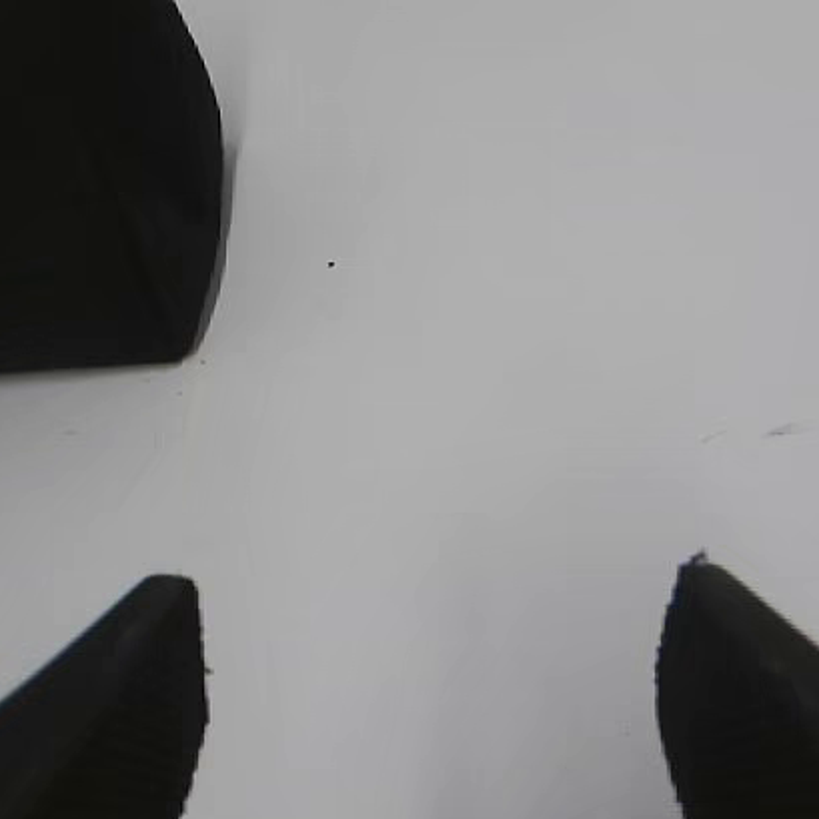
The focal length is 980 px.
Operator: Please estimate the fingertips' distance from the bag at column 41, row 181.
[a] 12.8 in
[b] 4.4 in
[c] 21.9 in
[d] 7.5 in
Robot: [a] 12.8 in
